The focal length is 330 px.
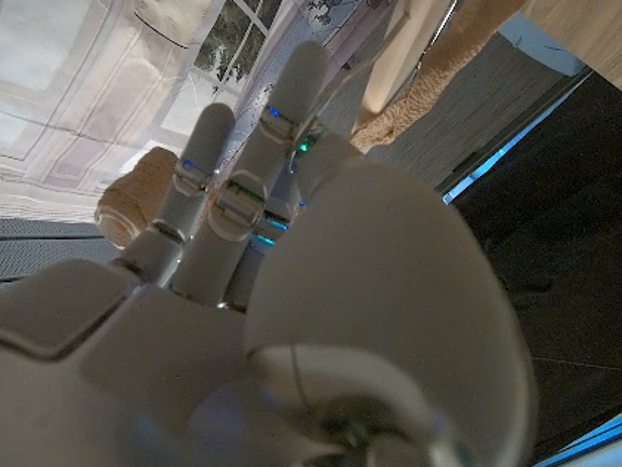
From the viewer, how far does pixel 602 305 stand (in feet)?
3.943

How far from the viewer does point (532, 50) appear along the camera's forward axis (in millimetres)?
1624

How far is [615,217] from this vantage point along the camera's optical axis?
118.3 cm

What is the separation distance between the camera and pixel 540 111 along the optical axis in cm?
163.0

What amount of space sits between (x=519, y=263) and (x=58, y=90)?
4.556 ft

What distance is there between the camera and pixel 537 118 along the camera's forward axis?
1634 millimetres

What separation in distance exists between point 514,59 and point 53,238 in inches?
88.71

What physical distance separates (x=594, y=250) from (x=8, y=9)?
1519 mm

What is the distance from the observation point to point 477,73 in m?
1.739

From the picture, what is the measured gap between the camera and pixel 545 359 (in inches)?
50.57

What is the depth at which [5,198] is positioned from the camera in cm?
50.7

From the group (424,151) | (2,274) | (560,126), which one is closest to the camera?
(2,274)

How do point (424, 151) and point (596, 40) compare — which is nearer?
point (596, 40)

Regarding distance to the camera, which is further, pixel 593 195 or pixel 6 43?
pixel 593 195

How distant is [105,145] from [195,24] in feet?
0.805

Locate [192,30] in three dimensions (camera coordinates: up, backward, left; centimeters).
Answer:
(29.8, -49.9, 18.9)

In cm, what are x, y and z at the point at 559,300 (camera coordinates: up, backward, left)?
(-20.6, -123.5, -79.7)

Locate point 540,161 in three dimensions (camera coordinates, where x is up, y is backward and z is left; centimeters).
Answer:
(26.0, -146.7, -87.9)

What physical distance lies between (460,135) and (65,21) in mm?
1756

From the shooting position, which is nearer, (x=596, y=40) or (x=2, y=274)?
(x=596, y=40)

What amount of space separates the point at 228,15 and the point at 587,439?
1.761 metres

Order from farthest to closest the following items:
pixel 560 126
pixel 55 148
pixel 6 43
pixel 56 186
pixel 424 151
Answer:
pixel 424 151 → pixel 560 126 → pixel 56 186 → pixel 55 148 → pixel 6 43

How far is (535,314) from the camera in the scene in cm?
125.9
